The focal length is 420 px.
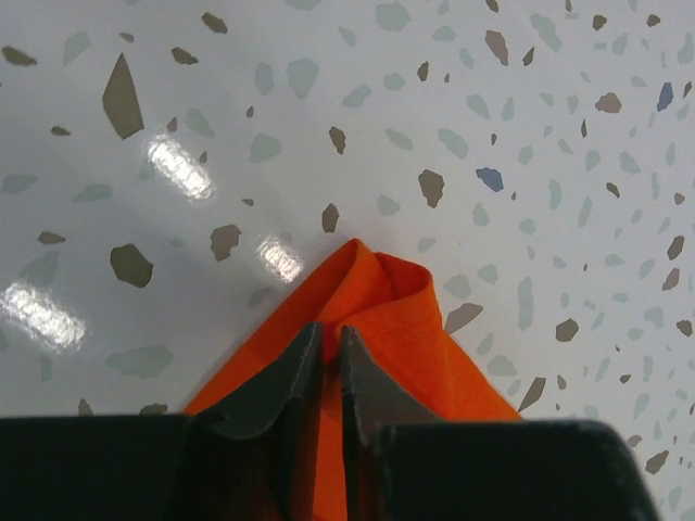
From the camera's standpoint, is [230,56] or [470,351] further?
[470,351]

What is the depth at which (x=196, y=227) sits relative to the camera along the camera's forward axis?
184mm

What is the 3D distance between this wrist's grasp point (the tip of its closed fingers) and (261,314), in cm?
6.0

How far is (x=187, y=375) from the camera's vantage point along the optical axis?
186 millimetres

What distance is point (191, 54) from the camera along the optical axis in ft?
0.584

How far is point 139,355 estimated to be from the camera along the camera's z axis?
0.587 ft

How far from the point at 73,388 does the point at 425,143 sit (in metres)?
0.196

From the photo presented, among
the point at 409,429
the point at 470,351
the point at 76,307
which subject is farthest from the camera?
the point at 470,351

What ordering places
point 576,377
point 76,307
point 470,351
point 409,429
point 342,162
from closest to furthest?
point 409,429
point 76,307
point 342,162
point 470,351
point 576,377

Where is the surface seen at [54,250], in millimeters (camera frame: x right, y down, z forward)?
(-119, -5, 166)

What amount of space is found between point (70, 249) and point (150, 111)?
2.55 inches

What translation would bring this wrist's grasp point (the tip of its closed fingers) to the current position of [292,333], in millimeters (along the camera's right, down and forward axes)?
(-21, 8, 49)

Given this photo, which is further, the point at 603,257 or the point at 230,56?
the point at 603,257

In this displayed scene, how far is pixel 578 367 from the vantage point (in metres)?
0.270

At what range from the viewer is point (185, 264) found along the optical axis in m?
0.183

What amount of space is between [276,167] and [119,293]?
0.086 m

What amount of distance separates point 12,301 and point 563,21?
1.022 ft

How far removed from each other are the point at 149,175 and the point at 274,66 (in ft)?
0.241

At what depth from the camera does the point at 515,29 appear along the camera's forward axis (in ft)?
0.771

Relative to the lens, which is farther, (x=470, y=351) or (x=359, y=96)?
(x=470, y=351)

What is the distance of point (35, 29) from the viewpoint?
159 mm

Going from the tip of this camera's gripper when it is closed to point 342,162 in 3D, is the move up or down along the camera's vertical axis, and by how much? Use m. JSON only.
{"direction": "up", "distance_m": 0.074}

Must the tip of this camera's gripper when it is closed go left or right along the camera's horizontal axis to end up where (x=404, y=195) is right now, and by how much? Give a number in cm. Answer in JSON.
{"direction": "right", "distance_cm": 3.4}

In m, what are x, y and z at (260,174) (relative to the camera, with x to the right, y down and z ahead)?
(-0.043, -0.041, 0.192)

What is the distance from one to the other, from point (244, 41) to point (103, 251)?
108 millimetres

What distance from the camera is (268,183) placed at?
193 mm

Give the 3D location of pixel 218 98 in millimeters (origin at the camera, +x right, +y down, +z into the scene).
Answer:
(-59, -72, 183)
